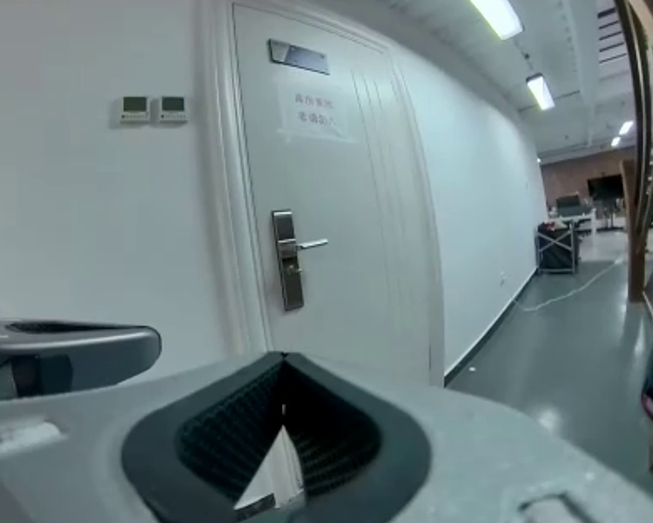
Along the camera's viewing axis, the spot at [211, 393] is 72mm out.
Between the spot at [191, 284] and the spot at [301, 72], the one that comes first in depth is the spot at [191, 284].
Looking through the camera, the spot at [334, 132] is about 900mm away.
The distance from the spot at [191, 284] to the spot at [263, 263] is 222mm.
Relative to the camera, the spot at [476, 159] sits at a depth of 1730mm.
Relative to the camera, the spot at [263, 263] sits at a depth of 751mm.
